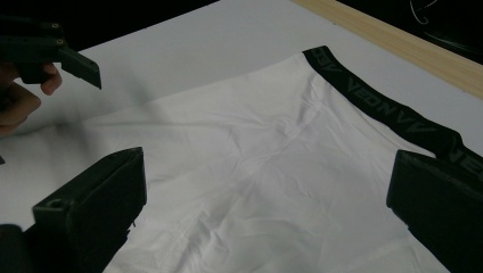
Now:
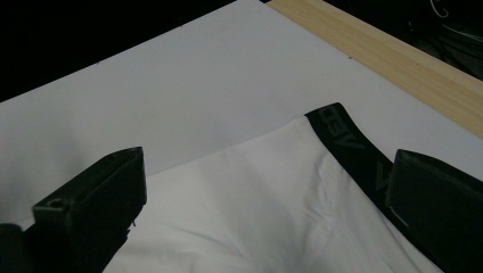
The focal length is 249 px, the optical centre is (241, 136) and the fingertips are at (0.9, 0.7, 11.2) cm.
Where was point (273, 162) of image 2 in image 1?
[280, 78]
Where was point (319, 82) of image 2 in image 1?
[312, 36]
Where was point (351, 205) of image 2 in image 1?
[332, 99]
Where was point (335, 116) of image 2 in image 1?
[322, 54]
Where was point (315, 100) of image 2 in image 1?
[309, 47]
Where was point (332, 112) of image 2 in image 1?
[320, 51]
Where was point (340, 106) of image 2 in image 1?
[326, 48]
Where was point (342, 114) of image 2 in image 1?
[327, 53]
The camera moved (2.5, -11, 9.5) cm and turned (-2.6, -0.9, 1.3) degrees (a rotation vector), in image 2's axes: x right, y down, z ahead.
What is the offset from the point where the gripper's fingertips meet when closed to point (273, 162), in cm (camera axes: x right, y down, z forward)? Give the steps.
Same point in image 1: (280, 78)
Lens distortion: small
With the camera's turn undone = (280, 78) rotated by (2.6, 0.9, -1.3) degrees = (283, 65)
Shift in y = 65 - 162 = -97 px
Pixels from centre = 65 - 136 = -71 px
Depth = (focal length · move down - pixels from centre · move ahead) / shift = (249 · (-11) - (-71) · 9.5) / (-97) = (-2739 - (-674.5)) / (-97) = -2064.5 / (-97) = 21.3 cm
Right of the camera = (x - centre x) · depth / focal length = (273 - 241) · 21.3 / 249 = 2.7 cm
Down from the camera = (y - centre y) · depth / focal length = (162 - 136) · 21.3 / 249 = 2.2 cm
Offset = (right, down, depth) - fingertips = (2.7, 2.2, 21.3) - (0.9, 0.7, 11.2) = (1.8, 1.5, 10.1) cm
Between the fingers? no
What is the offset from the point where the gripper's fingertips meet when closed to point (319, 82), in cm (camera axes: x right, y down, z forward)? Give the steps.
Same point in image 1: (312, 36)
Lens distortion: small
With the camera's turn undone = (312, 36) rotated by (2.6, 0.9, -1.3) degrees = (315, 20)
Shift in y = 20 - 82 = -62 px
Pixels from centre = 20 - 136 = -116 px
Depth = (focal length · move down - pixels from centre · move ahead) / shift = (249 · (-11) - (-116) · 9.5) / (-62) = (-2739 - (-1102)) / (-62) = -1637 / (-62) = 26.4 cm
Right of the camera = (x - centre x) · depth / focal length = (319 - 241) · 26.4 / 249 = 8.3 cm
Down from the camera = (y - centre y) · depth / focal length = (82 - 136) · 26.4 / 249 = -5.7 cm
Offset = (right, down, depth) - fingertips = (8.3, -5.7, 26.4) - (0.9, 0.7, 11.2) = (7.4, -6.4, 15.2) cm
Between the fingers? no
